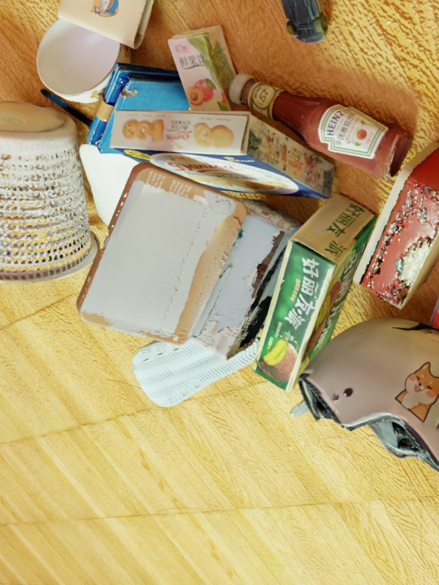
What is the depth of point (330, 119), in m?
0.77
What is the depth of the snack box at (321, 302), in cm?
91.0
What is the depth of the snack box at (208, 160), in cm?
82.1
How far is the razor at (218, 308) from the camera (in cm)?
103.6
